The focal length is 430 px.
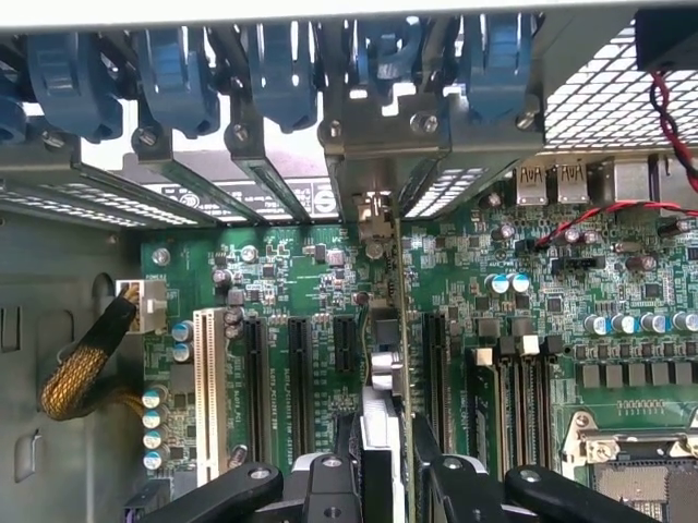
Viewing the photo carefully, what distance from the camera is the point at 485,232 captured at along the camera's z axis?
201mm

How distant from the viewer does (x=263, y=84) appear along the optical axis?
79mm

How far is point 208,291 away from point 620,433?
0.201 m

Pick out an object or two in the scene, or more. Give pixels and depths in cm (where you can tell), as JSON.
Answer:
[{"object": "blue clips", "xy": [277, 81], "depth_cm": 7.9}, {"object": "graphics card", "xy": [388, 328]}]

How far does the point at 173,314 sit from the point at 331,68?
15.1 cm

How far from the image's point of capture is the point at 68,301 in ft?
0.537

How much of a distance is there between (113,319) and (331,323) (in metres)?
0.091

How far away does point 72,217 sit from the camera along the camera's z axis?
0.150 m

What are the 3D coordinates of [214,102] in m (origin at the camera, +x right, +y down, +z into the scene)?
(-0.027, -0.033, 0.087)

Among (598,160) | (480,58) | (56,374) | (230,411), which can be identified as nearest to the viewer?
(480,58)

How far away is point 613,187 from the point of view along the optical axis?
0.570 ft

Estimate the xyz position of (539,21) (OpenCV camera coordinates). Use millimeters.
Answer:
(35, -45, 78)

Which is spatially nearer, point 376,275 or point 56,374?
point 56,374

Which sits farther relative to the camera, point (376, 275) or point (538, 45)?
point (376, 275)

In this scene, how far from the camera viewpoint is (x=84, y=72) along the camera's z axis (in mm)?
79

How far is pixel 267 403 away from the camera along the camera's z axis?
19.9 centimetres

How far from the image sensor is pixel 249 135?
0.308 ft

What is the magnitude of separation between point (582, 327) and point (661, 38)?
0.515ft
